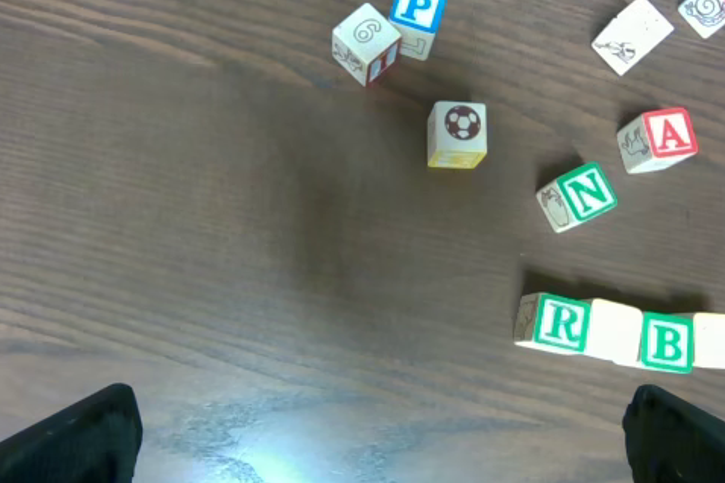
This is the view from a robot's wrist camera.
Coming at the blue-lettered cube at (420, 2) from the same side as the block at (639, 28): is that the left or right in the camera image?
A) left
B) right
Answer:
B) right
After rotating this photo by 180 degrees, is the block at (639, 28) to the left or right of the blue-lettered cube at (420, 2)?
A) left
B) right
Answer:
A) left
